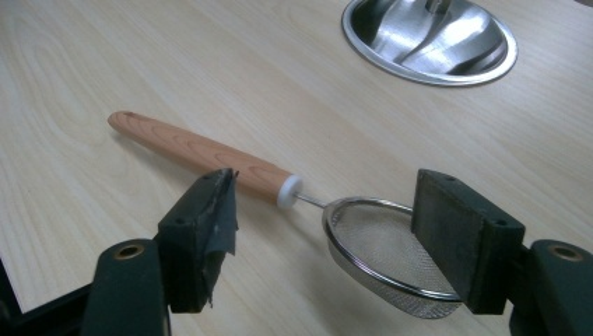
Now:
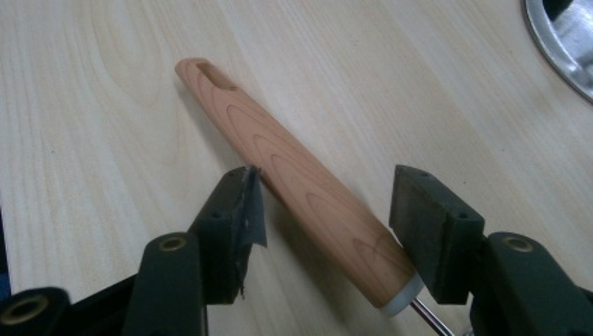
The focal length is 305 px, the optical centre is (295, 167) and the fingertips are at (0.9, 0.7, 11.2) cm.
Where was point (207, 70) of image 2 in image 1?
[131, 114]
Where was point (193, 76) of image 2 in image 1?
[123, 119]
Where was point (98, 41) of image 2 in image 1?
[52, 114]
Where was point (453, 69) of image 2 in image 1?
[308, 76]
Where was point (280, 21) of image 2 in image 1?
[186, 75]
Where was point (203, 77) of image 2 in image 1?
[130, 118]
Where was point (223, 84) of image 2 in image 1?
[144, 119]
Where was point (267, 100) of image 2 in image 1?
[186, 122]
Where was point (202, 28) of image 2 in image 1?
[130, 91]
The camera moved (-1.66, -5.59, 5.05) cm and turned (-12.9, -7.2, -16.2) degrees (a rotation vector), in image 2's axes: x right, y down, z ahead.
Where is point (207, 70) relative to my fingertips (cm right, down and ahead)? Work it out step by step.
Match in image 1: (131, 114)
Lens distortion: small
With the camera's turn undone = (131, 114) rotated by (12.9, 7.2, 16.2) degrees = (197, 4)
Disparity in y = 4 - 70 = -66 px
Pixels from centre = 4 - 167 = -163 px
Depth = (focal length × move down - pixels from centre × move ahead) / disparity = (305 × (-5.59) - (-163) × 5.05) / (-66) = (-1704.95 - (-823.15)) / (-66) = -881.8 / (-66) = 13.4 cm
Right of the camera = (x - centre x) × depth / focal length = (207 - 295) × 13.4 / 305 = -3.9 cm
Down from the camera = (y - centre y) × depth / focal length = (70 - 167) × 13.4 / 305 = -4.3 cm
From the fingertips = (right, down, depth) - fingertips = (-3.9, -4.3, 13.4) - (0.9, 0.7, 11.2) = (-4.8, -5.0, 2.2) cm
Would closing now pinch that exact spot? no
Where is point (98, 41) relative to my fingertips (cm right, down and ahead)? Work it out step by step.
Match in image 1: (52, 114)
Lens distortion: small
With the camera's turn undone = (52, 114) rotated by (12.9, 7.2, 16.2) degrees = (124, -15)
Disparity in y = -15 - 41 = -56 px
Pixels from centre = -15 - 167 = -182 px
Depth = (focal length × move down - pixels from centre × move ahead) / disparity = (305 × (-5.59) - (-182) × 5.05) / (-56) = (-1704.95 - (-919.1)) / (-56) = -785.85 / (-56) = 14.0 cm
Right of the camera = (x - centre x) × depth / focal length = (98 - 295) × 14.0 / 305 = -9.0 cm
Down from the camera = (y - centre y) × depth / focal length = (41 - 167) × 14.0 / 305 = -5.8 cm
From the fingertips = (right, down, depth) - fingertips = (-9.0, -5.8, 14.0) - (0.9, 0.7, 11.2) = (-9.9, -6.5, 2.8) cm
Would closing now pinch that exact spot? no
